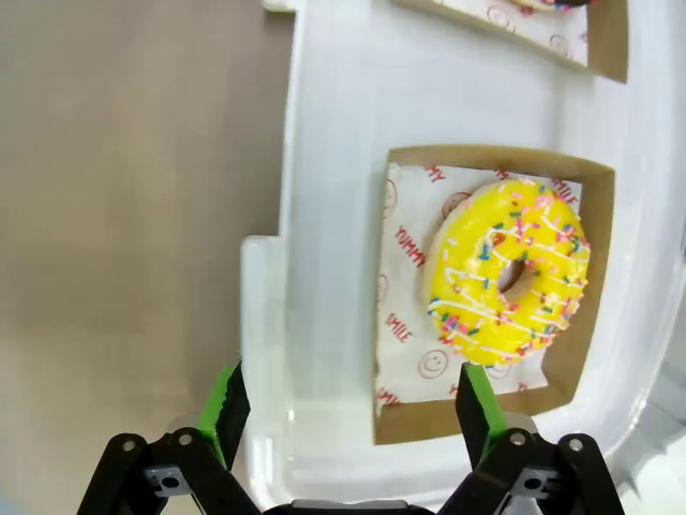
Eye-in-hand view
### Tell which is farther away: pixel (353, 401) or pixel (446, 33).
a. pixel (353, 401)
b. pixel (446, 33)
a

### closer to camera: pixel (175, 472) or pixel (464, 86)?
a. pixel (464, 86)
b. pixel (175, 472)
b

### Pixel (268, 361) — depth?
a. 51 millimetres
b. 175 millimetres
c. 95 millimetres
b

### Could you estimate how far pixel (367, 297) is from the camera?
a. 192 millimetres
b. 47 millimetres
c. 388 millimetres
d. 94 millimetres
a

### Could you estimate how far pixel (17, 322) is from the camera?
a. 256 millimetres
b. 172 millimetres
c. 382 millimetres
b

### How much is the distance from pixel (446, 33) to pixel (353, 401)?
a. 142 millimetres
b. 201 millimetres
b

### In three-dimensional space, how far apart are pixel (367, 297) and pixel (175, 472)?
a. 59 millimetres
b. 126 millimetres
b

